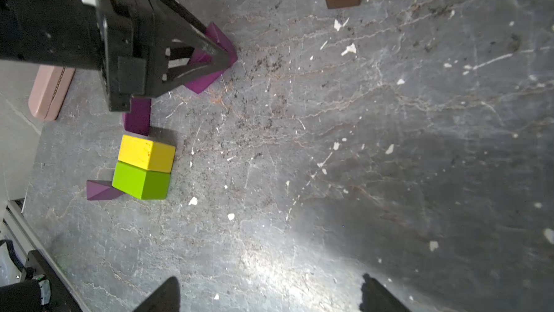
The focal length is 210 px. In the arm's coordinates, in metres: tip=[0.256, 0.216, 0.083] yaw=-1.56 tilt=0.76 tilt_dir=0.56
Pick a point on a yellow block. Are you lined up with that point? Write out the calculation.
Yellow block: pixel (147, 155)
Spot straight below the gripper: (319, 253)
Error right in the picture ≈ -0.170 m
Error up in the picture ≈ 0.082 m
Picture right, in the arm's axes = (cos(yaw), sin(yaw)) = (cos(-1.56), sin(-1.56)) = (0.011, -1.000)
Picture up, in the arm's axes = (-sin(yaw), cos(yaw)) = (1.000, 0.011)
Move = error right × picture right + error up × picture up = -0.170 × (0.011, -1.000) + 0.082 × (1.000, 0.011) = (0.080, 0.171) m
Target = tip + move = (0.256, 0.216) + (0.080, 0.171) = (0.336, 0.387) m
Length of the move = √(0.080² + 0.171²) = 0.189 m
Lined up (within 0.02 m)? 0.189 ≥ 0.02, so no
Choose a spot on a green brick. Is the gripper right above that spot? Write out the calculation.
Green brick: pixel (146, 184)
Spot straight below the gripper: (319, 253)
Error right in the picture ≈ -0.175 m
Error up in the picture ≈ 0.054 m
Picture right, in the arm's axes = (cos(yaw), sin(yaw)) = (cos(-1.56), sin(-1.56)) = (0.011, -1.000)
Picture up, in the arm's axes = (-sin(yaw), cos(yaw)) = (1.000, 0.011)
Move = error right × picture right + error up × picture up = -0.175 × (0.011, -1.000) + 0.054 × (1.000, 0.011) = (0.052, 0.176) m
Target = tip + move = (0.256, 0.216) + (0.052, 0.176) = (0.308, 0.392) m
Length of the move = √(0.052² + 0.176²) = 0.184 m
Lined up (within 0.02 m)? 0.184 ≥ 0.02, so no
